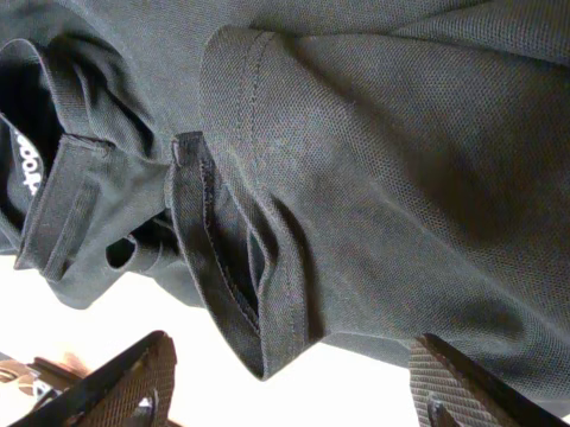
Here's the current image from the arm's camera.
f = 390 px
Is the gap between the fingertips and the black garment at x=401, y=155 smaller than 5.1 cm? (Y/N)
N
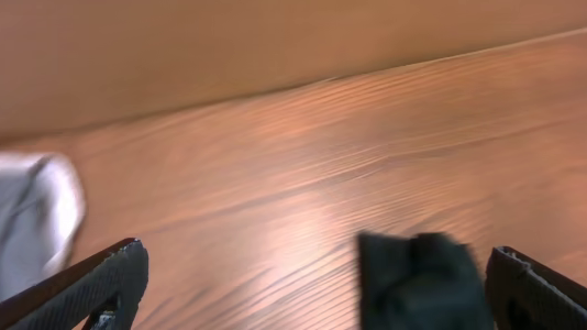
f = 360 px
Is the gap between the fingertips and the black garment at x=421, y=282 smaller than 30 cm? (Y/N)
N
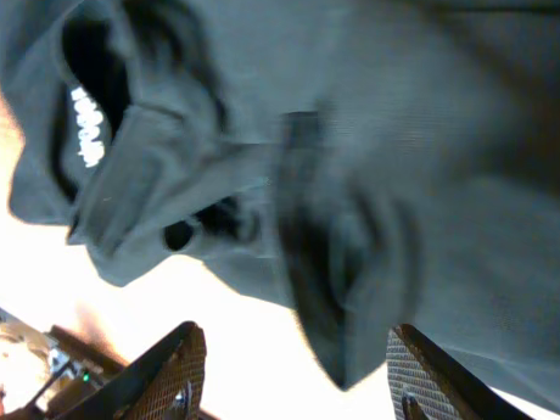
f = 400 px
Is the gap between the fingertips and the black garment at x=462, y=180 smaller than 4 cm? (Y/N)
N
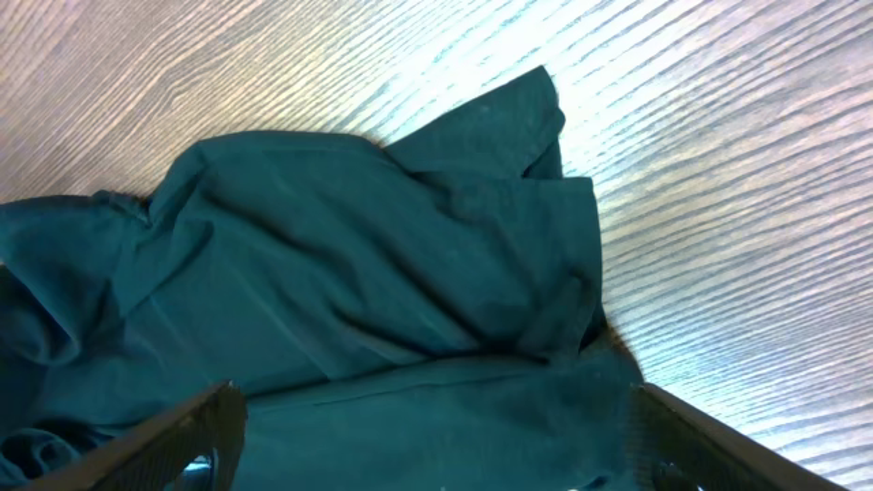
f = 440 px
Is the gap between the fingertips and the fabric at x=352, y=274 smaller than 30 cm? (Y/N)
Y
